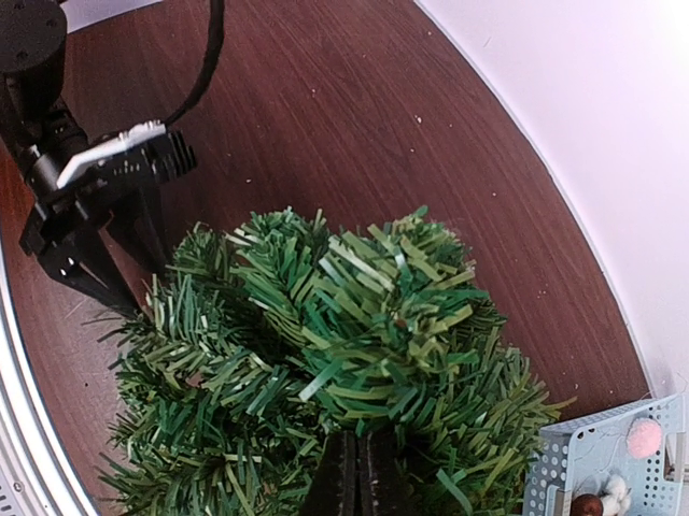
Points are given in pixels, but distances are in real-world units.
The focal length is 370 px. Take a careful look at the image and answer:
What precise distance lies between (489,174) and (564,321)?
222 millimetres

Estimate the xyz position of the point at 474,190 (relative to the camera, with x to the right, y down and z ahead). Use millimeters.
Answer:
(157, -82, 440)

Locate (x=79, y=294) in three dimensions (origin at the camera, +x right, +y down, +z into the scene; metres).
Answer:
(-0.260, 0.037, 0.283)

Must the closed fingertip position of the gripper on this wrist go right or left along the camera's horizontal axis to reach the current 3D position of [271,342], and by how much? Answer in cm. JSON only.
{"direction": "left", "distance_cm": 3.1}

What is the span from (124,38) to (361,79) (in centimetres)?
34.5

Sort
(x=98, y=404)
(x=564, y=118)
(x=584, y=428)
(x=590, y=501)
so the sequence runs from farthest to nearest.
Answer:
(x=564, y=118)
(x=590, y=501)
(x=584, y=428)
(x=98, y=404)

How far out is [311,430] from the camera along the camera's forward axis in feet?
0.372

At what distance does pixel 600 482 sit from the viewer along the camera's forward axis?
1.186 feet

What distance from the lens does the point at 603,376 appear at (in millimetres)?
415

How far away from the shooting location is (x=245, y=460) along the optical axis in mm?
109

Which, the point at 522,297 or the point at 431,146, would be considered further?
the point at 431,146

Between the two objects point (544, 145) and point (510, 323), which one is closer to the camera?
point (510, 323)

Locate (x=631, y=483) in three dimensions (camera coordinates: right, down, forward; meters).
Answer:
(0.440, 0.356, 0.373)

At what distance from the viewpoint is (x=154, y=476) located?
10.6 centimetres

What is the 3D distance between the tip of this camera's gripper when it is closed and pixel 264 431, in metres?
0.042

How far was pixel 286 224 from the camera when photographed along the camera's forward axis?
157 millimetres

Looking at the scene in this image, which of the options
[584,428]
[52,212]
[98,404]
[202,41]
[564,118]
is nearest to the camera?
[52,212]

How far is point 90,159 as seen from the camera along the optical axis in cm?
17.6

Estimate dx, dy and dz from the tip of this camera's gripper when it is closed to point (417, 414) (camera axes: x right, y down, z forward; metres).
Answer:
(0.017, -0.011, 0.001)

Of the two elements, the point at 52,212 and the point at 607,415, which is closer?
the point at 52,212

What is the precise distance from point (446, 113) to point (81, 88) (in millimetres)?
492

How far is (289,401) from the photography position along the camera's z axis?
0.120 metres

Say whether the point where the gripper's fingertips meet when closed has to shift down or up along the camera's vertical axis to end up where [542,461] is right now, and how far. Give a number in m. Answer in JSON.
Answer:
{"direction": "down", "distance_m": 0.172}

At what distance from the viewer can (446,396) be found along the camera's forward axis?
0.095 meters

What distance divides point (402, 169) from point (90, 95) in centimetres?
40.2

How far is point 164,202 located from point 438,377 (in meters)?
0.329

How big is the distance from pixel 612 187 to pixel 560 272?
160 mm
